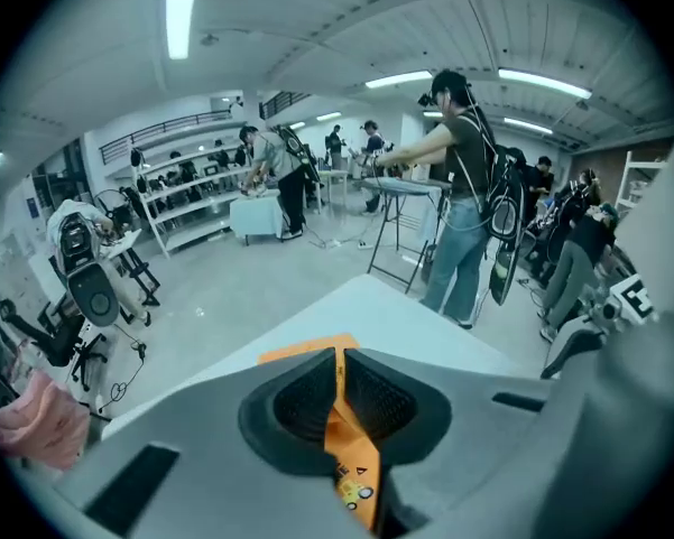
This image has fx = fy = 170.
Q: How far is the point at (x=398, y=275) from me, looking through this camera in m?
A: 1.71m
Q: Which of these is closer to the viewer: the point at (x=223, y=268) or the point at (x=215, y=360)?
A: The point at (x=215, y=360)
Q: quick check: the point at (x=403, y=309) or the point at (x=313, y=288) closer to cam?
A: The point at (x=403, y=309)
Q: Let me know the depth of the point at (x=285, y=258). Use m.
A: 2.00m
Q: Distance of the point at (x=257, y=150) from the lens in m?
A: 1.55m
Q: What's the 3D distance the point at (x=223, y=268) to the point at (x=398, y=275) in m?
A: 2.06m
